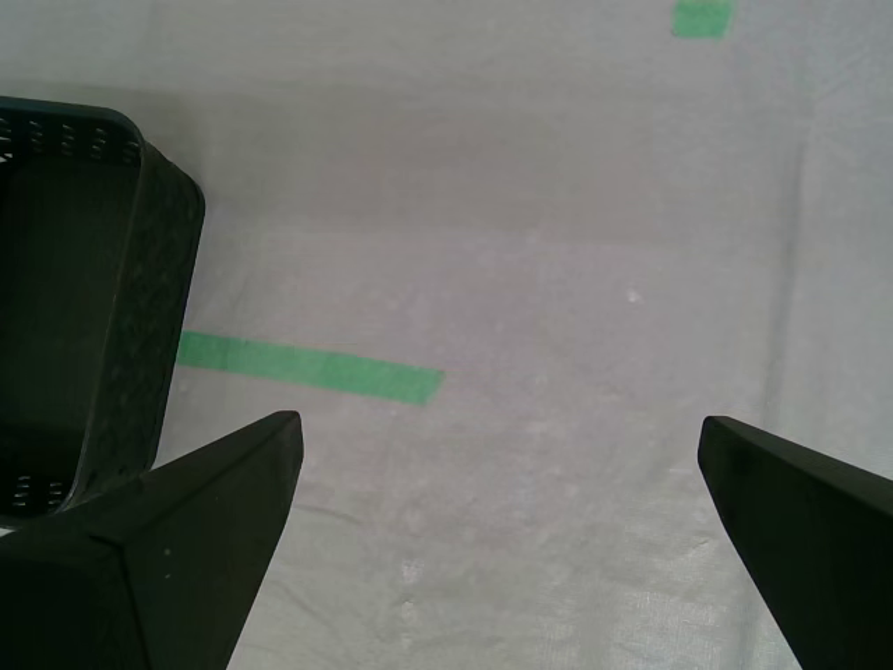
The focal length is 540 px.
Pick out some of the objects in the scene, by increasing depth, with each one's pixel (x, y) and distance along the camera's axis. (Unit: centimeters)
green tape strip: [332, 370], 28.5 cm
black plastic basket: [99, 232], 30.5 cm

